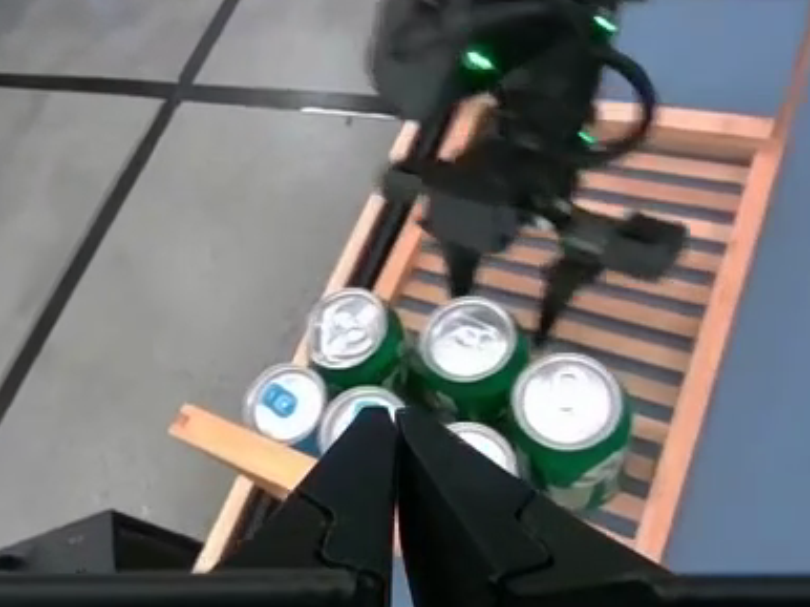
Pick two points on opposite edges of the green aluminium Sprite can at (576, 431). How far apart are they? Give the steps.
Physical size ≈ 5.9 cm
Edge pixels: (513, 431), (630, 431)
Size in pixels = 630 - 513 = 117 px
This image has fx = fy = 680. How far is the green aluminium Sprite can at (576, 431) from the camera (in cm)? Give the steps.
Depth = focal length × physical size / size in pixels = 680 × 5.9 / 117 = 34.3 cm
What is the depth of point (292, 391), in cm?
40.0
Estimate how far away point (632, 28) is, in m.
0.62
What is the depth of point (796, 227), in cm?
47.9
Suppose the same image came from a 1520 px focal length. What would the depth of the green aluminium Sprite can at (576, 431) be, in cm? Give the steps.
Depth = focal length × physical size / size in pixels = 1520 × 5.9 / 117 = 76.6 cm
